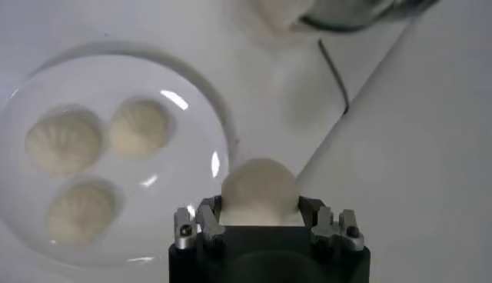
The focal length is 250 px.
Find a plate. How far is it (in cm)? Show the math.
Position in the image: (161, 183)
Edge pixels: (114, 55), (114, 265)
Size in pixels = 265 - 55 = 210 px
Real size ≈ 32.8 cm
Depth = focal length * real size / size in pixels = 250 * 32.8 / 210 = 39.0 cm
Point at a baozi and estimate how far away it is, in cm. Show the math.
Position in the image: (139, 123)
Edge pixels: (138, 101), (138, 158)
Size in pixels = 158 - 101 = 57 px
Real size ≈ 8.7 cm
Depth = focal length * real size / size in pixels = 250 * 8.7 / 57 = 38.2 cm
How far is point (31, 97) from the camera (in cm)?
31.8
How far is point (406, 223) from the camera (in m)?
0.51
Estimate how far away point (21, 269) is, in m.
0.36
